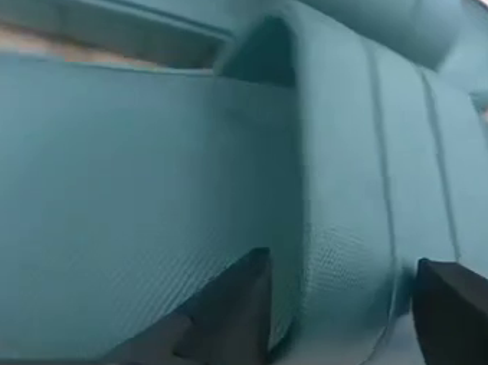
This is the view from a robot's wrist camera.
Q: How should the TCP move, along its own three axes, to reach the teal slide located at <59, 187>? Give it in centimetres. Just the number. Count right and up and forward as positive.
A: (-8.0, 0.7, 3.1)
